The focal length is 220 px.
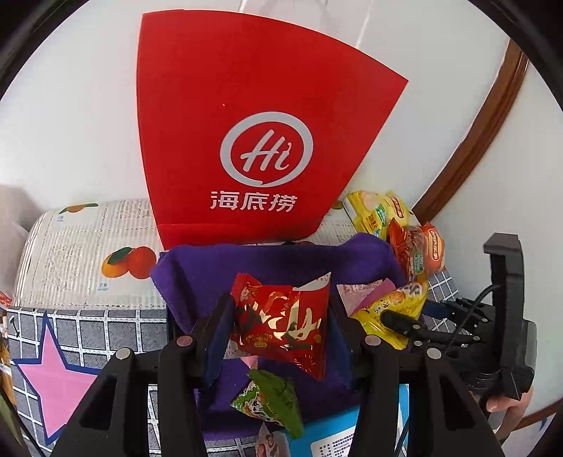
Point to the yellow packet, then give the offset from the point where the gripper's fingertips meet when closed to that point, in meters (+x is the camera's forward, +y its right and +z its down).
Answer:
(394, 304), offset (0.058, 0.118, 0.026)

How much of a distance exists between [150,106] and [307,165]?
15.1cm

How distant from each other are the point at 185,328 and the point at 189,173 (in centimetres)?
15.2

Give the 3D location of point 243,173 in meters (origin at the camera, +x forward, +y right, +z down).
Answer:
(0.195, -0.032, -0.066)

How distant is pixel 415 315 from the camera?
179 millimetres

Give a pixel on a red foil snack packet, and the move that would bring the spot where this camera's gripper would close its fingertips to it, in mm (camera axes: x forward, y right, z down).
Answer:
(282, 322), offset (-35, 2, 1)

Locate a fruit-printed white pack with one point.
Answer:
[88, 252]

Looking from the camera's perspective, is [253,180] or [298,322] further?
[253,180]

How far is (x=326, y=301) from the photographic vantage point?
10.0 cm

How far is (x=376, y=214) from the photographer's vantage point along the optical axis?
1.177 ft

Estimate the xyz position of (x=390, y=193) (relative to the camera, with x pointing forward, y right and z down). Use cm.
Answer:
(49.6, 29.3, -13.1)

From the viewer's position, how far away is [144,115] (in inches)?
4.61

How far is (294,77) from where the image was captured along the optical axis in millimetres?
124

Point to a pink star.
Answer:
[53, 376]

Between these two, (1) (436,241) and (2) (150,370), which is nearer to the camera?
(2) (150,370)

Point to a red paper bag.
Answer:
(253,147)

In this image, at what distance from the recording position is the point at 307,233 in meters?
0.317

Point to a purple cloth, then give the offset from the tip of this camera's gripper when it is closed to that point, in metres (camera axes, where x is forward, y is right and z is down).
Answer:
[274,267], offset (0.145, -0.003, -0.004)

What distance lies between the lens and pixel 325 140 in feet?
0.592

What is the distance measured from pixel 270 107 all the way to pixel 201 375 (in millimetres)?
172

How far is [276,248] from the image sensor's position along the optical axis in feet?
0.889

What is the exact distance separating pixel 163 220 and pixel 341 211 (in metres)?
0.327

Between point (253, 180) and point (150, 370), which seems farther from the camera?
point (253, 180)
